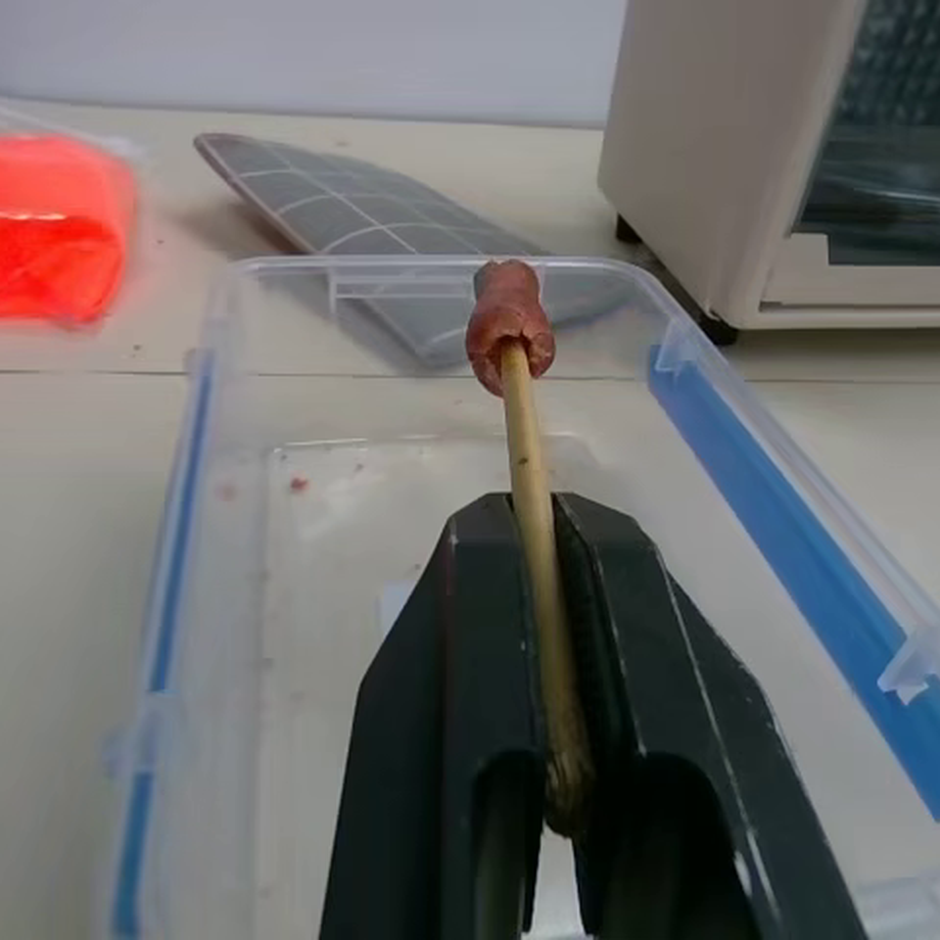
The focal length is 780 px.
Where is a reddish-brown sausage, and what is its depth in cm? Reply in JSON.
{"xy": [506, 333], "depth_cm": 13.1}
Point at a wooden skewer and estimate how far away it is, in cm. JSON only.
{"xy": [529, 490], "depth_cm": 9.3}
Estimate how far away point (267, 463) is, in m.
0.261
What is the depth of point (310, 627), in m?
0.209
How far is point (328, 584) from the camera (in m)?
0.222
